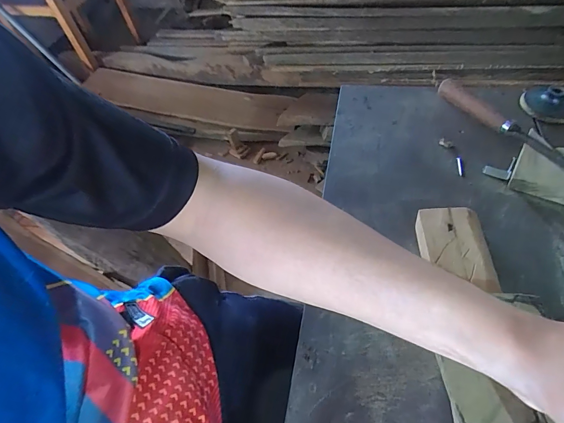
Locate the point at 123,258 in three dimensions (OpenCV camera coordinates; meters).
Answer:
(-0.406, 0.123, 0.978)

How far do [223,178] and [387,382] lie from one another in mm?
254

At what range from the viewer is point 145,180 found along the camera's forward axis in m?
0.253

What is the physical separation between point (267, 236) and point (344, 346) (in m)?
0.189

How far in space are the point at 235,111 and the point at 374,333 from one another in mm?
1503

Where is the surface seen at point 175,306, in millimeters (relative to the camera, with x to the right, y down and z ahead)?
(-132, 119, 468)

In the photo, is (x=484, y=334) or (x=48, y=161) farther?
(x=48, y=161)

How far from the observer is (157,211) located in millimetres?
263

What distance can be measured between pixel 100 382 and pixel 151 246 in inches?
27.74

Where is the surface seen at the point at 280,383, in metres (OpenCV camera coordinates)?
(-0.001, 0.216, 0.455)

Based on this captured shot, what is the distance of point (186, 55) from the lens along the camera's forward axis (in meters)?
1.827

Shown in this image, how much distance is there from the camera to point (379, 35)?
1.274m

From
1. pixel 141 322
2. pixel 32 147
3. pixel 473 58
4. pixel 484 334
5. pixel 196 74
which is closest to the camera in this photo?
pixel 484 334

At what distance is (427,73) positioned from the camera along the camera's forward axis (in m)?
1.283

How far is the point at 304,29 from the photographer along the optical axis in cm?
136.6

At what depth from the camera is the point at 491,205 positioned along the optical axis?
0.446 metres

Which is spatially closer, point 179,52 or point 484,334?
point 484,334

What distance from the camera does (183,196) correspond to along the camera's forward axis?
0.879ft

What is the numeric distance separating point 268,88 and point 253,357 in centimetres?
154.2

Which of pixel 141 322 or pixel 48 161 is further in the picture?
pixel 141 322

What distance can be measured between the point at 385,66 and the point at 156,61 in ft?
3.643

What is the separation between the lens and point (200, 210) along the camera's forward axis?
272mm

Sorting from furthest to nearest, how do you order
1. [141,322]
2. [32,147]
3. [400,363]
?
[141,322]
[400,363]
[32,147]
